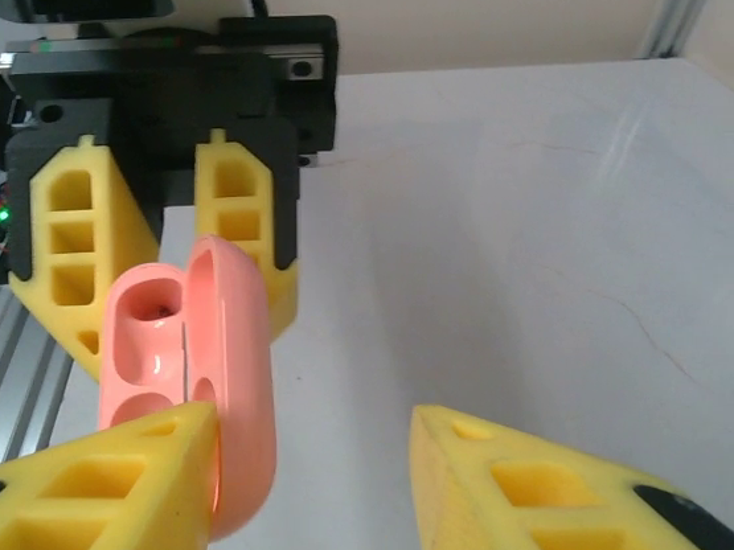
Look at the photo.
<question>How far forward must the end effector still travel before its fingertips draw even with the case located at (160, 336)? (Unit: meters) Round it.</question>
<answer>It's 0.03 meters.</answer>
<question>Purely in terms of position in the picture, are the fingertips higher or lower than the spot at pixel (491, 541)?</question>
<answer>The fingertips are higher in the picture.</answer>
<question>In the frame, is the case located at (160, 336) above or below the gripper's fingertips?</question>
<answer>The case located at (160, 336) appears above the gripper's fingertips in the frame.</answer>
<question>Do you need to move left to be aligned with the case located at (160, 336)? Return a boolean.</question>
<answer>true</answer>
